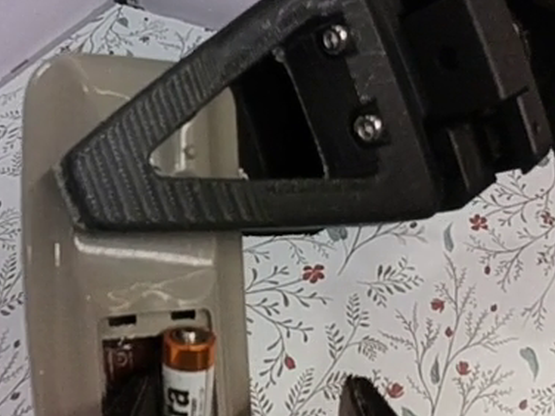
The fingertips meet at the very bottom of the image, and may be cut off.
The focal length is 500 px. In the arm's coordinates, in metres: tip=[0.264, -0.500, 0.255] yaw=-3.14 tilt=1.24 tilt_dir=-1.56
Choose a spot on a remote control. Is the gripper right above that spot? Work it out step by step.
Remote control: at (127, 241)
Where the gripper would land: (250, 414)
Offset right in the image ≈ -0.023 m
Offset up in the image ≈ 0.024 m
Image right, in the arm's axes = (cos(yaw), sin(yaw)) = (cos(-3.14), sin(-3.14)) = (-1.000, -0.002)
Image up, in the arm's axes = (-sin(yaw), cos(yaw)) = (0.002, -1.000)
Move = offset right × image right + offset up × image up = -0.023 × (-1.000, -0.002) + 0.024 × (0.002, -1.000) = (0.023, -0.024) m
Target = tip + move = (0.264, -0.500) + (0.023, -0.024) = (0.287, -0.524) m
Distance to move = √(0.023² + (-0.024)²) = 0.033 m
Lined up (within 0.02 m)? 0.033 ≥ 0.02, so no
